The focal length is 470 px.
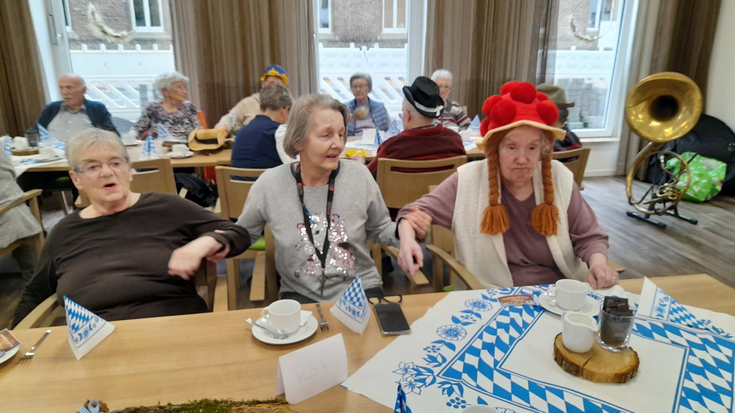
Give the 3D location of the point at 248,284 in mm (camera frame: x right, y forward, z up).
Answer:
(-796, 3148, -524)

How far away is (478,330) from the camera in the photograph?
1233mm

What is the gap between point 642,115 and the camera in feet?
13.7

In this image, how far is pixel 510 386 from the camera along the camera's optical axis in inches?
40.6

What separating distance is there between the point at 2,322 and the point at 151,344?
7.06 feet

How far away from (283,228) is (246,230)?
143 mm

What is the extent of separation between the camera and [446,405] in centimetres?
98

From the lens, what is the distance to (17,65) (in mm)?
4430

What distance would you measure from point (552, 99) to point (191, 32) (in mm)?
3599

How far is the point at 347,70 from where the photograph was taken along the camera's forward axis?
5551 millimetres

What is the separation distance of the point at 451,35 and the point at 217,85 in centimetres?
262

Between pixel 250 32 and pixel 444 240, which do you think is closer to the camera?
pixel 444 240

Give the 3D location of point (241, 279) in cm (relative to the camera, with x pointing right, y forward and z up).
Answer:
(-87, 326, -51)

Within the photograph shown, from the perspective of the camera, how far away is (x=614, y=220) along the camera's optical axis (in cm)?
450

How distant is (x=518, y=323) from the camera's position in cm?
127

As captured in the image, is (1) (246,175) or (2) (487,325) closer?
(2) (487,325)

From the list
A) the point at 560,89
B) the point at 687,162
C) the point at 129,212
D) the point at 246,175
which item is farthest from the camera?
the point at 687,162

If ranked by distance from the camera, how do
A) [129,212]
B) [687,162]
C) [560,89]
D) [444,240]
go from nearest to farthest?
[129,212] → [444,240] → [560,89] → [687,162]

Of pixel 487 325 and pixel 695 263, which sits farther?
pixel 695 263

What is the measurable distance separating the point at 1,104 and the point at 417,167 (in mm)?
4210

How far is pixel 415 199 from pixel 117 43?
13.1ft

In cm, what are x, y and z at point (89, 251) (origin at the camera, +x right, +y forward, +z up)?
(-95, 160, -15)

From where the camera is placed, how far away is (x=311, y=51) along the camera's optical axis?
5121 millimetres
